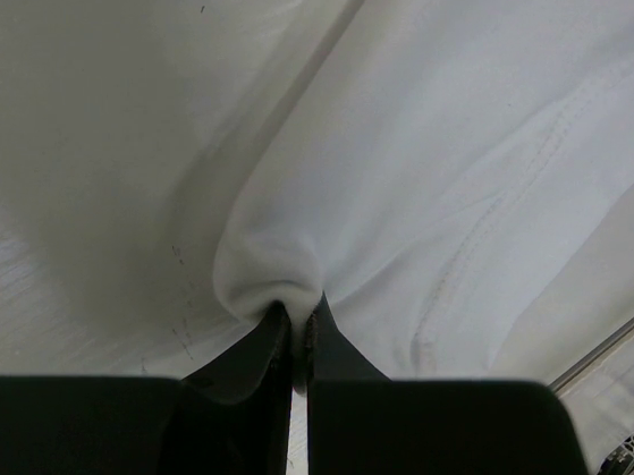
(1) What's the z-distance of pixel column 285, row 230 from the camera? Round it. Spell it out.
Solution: five inches
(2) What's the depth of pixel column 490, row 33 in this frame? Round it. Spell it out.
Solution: five inches
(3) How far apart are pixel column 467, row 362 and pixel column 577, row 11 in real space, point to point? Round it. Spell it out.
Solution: seven inches
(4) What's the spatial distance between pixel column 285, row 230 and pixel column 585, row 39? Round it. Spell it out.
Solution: five inches
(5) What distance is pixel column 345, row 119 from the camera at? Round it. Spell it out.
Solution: five inches
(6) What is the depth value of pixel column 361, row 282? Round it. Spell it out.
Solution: six inches
